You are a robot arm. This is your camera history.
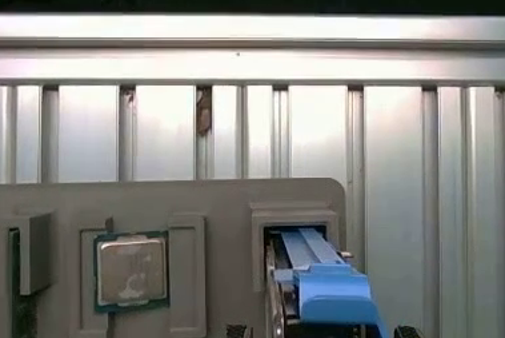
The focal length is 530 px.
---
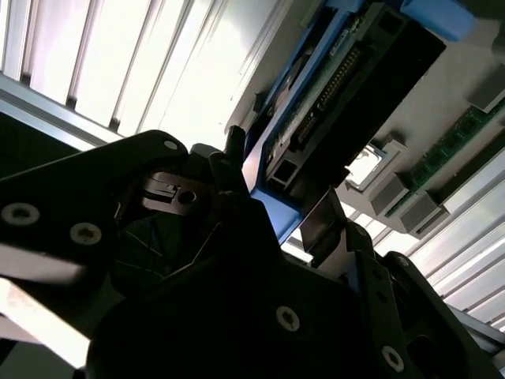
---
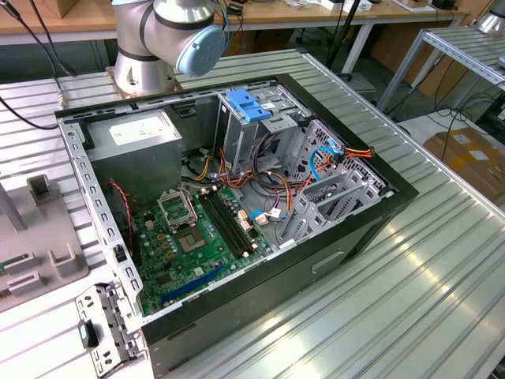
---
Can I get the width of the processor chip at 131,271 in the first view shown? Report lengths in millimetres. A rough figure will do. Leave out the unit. 33
